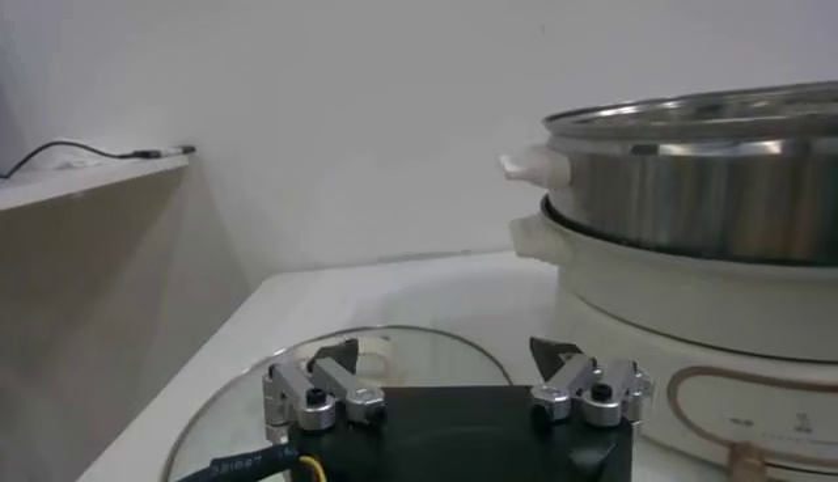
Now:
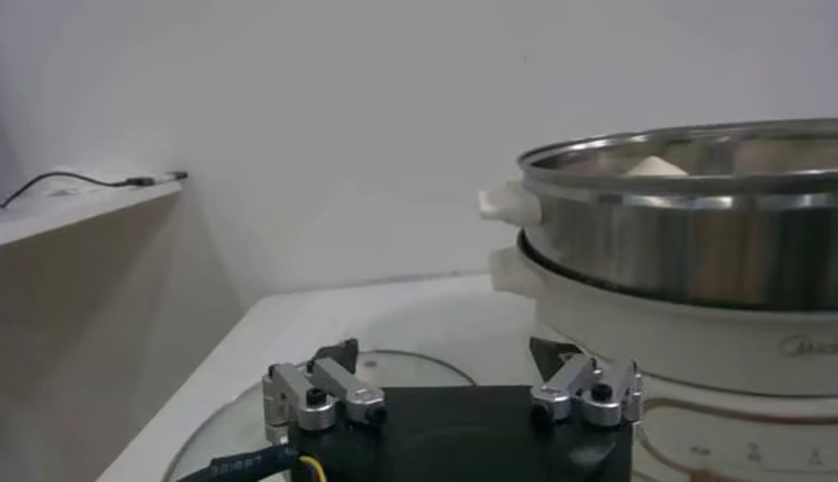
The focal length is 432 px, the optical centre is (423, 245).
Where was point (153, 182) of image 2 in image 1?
[160, 155]
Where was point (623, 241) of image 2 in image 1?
[661, 196]
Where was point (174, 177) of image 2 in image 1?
[181, 151]
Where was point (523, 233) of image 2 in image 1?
[547, 200]
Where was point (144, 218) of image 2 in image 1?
[150, 193]
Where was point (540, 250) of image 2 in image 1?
[566, 215]
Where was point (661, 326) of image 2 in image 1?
[701, 287]
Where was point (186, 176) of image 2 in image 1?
[194, 150]
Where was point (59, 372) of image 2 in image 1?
[67, 350]
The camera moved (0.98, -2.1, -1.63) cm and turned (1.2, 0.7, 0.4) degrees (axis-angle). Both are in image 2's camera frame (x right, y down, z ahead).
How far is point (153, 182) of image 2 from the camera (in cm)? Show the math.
In image 1: (160, 155)
Lens distortion: small
With the camera's turn undone = (160, 155) rotated by (-1.2, -0.7, -0.4) degrees = (153, 166)
Disparity in y = 166 − 182 = -16 px
Pixels from centre = 166 − 245 = -79 px
Depth = (focal length × move down − pixels from centre × move ahead) / disparity = (432 × (-2.1) − (-79) × (-1.63)) / (-16) = (-907.2 − 128.77) / (-16) = -1035.97 / (-16) = 64.7 cm
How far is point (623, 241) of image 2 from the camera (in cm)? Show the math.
In image 1: (661, 196)
Lens distortion: small
With the camera's turn undone = (661, 196) rotated by (-1.2, -0.7, -0.4) degrees = (653, 204)
Disparity in y = 204 − 241 = -37 px
Pixels from centre = 204 − 245 = -41 px
Depth = (focal length × move down − pixels from centre × move ahead) / disparity = (432 × (-2.1) − (-41) × (-1.63)) / (-37) = (-907.2 − 66.83) / (-37) = -974.03 / (-37) = 26.3 cm
